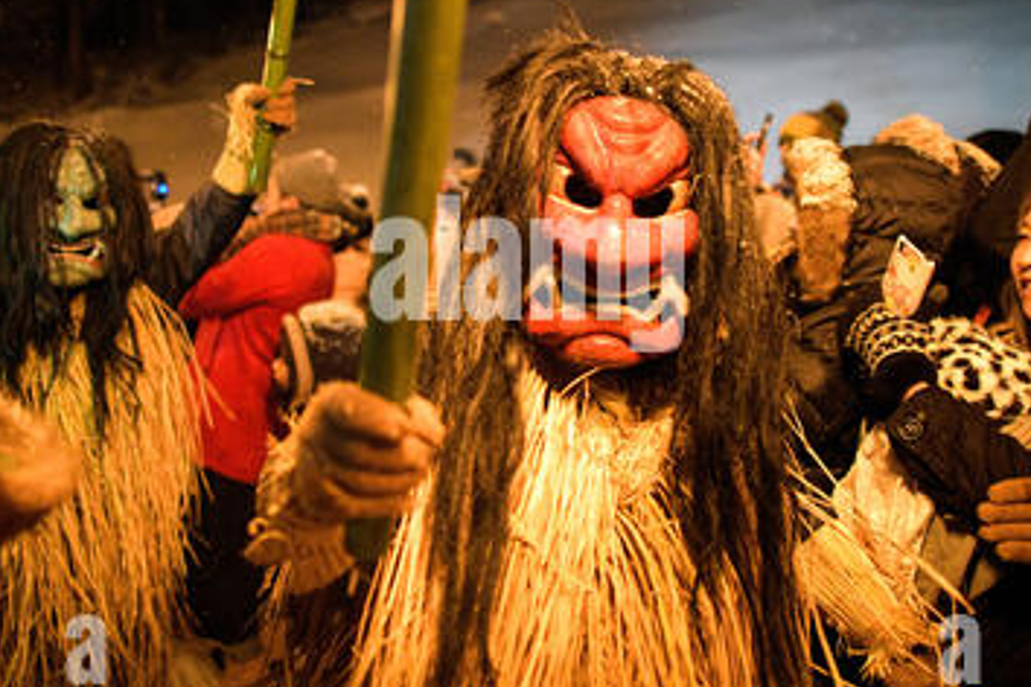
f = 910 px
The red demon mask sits 3.3 ft from the camera.
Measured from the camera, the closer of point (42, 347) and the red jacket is point (42, 347).
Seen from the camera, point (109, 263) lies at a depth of 4.5 ft.
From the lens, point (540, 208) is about 3.5 ft away.
